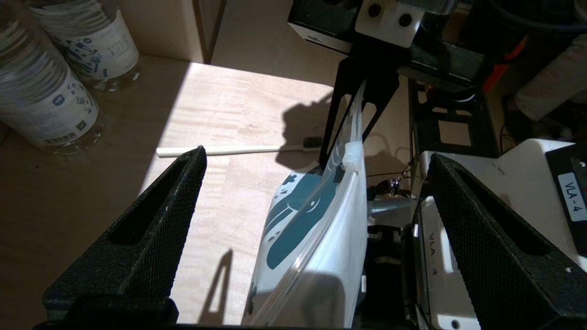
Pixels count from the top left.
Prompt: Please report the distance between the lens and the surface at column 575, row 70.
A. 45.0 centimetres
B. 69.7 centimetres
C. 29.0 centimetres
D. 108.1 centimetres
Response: D

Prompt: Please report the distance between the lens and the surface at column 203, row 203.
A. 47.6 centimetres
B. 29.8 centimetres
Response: B

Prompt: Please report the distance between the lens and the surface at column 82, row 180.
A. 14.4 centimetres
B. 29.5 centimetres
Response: B

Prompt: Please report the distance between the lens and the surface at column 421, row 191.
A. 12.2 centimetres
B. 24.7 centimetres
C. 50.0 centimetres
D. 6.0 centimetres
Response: C

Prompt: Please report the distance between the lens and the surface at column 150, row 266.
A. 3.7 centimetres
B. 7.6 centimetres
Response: B

